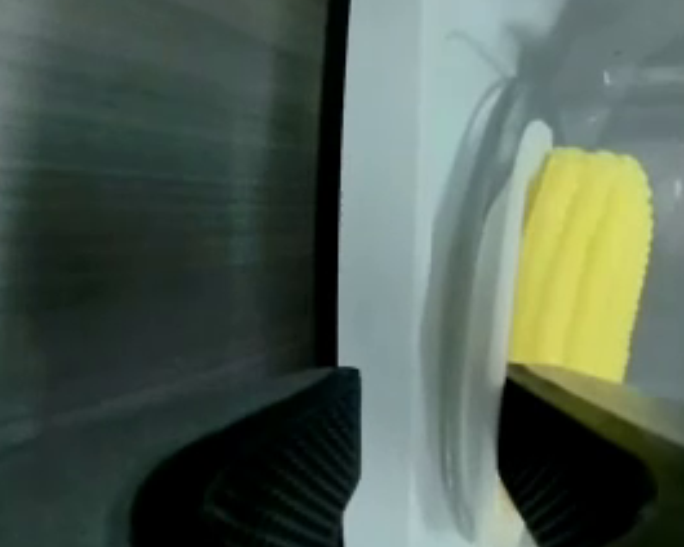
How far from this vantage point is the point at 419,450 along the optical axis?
0.119m

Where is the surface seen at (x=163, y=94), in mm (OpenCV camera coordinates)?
(-45, -41, 87)

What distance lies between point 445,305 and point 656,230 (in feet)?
0.891

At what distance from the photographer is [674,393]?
0.267 m

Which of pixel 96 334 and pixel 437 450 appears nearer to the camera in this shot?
pixel 96 334

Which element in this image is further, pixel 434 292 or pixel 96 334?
pixel 434 292

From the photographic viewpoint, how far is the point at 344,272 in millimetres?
118

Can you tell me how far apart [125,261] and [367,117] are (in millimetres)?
74

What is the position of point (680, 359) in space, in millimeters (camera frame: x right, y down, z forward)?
(280, 90, 260)

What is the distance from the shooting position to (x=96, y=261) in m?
0.086

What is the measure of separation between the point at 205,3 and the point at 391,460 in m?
0.150

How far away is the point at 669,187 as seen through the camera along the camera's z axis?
0.240m

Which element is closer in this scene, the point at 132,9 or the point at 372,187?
the point at 132,9

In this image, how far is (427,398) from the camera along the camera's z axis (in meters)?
0.113

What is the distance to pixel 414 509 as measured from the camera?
0.412 feet

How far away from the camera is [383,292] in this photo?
0.366 ft

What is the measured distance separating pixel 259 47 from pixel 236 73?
0.012 m

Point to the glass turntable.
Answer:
(465, 277)
